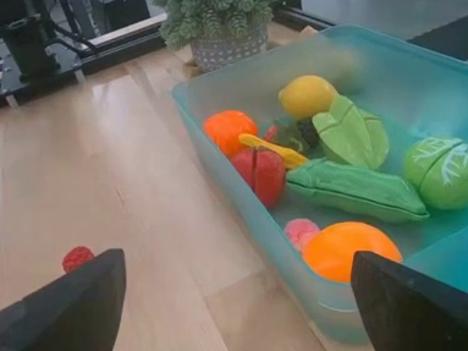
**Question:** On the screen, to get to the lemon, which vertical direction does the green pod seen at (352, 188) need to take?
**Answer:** Up

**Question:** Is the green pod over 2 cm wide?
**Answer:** Yep

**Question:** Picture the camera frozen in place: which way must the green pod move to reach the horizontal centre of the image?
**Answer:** Left

